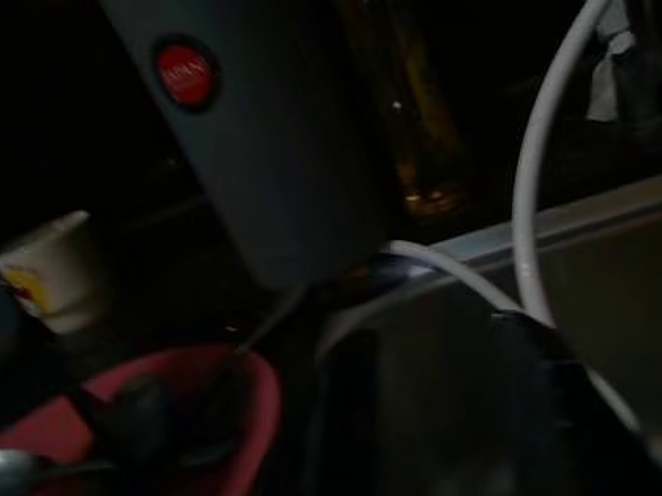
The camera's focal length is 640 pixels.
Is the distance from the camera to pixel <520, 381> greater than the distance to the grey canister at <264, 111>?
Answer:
No
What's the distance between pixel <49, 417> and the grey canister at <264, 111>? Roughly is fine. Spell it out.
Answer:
Twenty-one centimetres
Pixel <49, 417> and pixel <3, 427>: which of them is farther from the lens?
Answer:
Pixel <3, 427>
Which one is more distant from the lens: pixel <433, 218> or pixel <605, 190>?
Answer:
Pixel <433, 218>
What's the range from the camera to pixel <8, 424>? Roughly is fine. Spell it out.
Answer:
Forty-three centimetres
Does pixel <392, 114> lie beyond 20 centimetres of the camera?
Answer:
Yes
